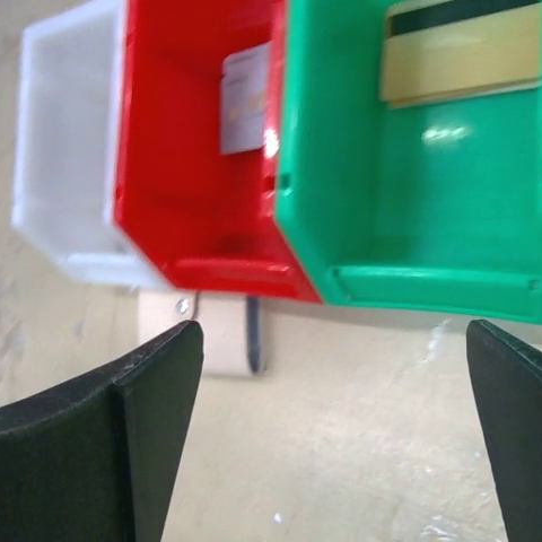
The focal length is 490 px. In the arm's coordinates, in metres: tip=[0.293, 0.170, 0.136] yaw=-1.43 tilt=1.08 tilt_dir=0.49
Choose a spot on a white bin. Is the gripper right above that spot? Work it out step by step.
White bin: pixel (71, 47)
Spot straight below the gripper: (464, 325)
Error right in the picture ≈ -0.258 m
Error up in the picture ≈ 0.195 m
Picture right, in the arm's axes = (cos(yaw), sin(yaw)) = (cos(-1.43), sin(-1.43)) = (0.140, -0.990)
Picture up, in the arm's axes = (-sin(yaw), cos(yaw)) = (0.990, 0.140)
Move = error right × picture right + error up × picture up = -0.258 × (0.140, -0.990) + 0.195 × (0.990, 0.140) = (0.157, 0.283) m
New position = tip + move = (0.293, 0.170) + (0.157, 0.283) = (0.450, 0.453) m
Distance to move = √(0.157² + 0.283²) = 0.324 m
Lined up (within 0.02 m)? 0.324 ≥ 0.02, so no
